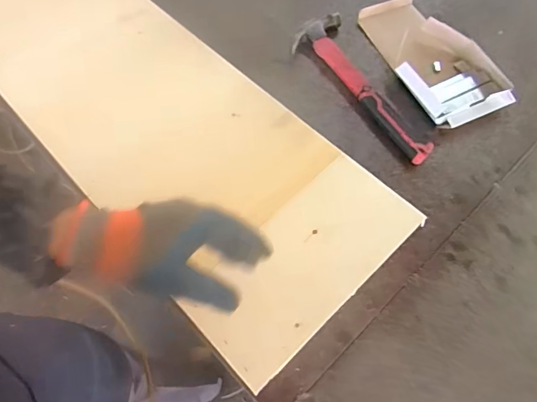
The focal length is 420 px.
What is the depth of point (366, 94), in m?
0.688
